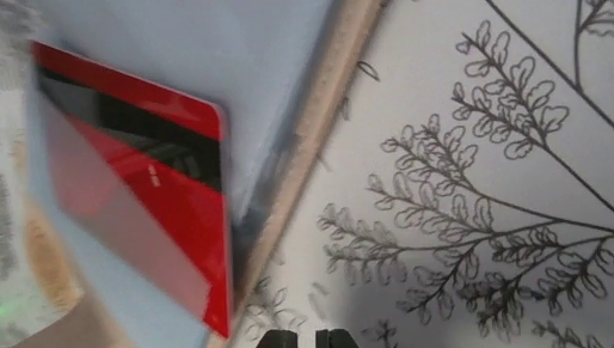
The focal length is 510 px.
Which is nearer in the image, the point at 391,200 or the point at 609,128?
the point at 609,128

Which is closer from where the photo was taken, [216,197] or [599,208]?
[599,208]

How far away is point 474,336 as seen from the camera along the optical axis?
83mm

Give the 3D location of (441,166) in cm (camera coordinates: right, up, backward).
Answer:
(2.1, 0.1, -8.0)

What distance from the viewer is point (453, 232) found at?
0.08m

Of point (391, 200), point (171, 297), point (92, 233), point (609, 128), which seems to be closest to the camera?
point (609, 128)

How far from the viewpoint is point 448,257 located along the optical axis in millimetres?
83

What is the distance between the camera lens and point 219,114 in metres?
0.10

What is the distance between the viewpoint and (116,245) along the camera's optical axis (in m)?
0.14

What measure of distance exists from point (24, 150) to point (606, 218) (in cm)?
19.2

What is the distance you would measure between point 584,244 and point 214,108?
66mm

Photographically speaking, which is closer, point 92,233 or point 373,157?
point 373,157

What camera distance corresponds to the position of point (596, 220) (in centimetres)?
6.7

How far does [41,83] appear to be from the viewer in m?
0.14

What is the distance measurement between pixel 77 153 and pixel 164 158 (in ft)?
0.14

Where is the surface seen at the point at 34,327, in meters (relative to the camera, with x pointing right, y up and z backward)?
(-0.123, -0.069, -0.228)

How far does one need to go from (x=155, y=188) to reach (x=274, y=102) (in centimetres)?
4.3

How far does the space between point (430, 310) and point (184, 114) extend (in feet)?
0.20

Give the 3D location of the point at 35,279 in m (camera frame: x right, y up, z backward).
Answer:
(-0.114, -0.044, -0.213)

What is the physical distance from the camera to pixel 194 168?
106 millimetres

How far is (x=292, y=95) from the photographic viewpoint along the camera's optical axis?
88 millimetres

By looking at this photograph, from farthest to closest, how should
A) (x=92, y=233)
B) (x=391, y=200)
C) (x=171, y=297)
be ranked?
1. (x=92, y=233)
2. (x=171, y=297)
3. (x=391, y=200)

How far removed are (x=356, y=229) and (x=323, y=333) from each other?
0.063 feet
